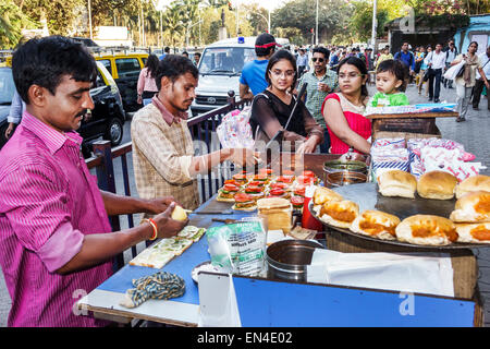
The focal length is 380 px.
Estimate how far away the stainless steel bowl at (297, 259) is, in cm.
170.9
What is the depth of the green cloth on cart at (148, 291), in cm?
170.0
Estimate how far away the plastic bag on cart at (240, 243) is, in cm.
157.0
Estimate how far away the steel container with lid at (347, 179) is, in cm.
251.2
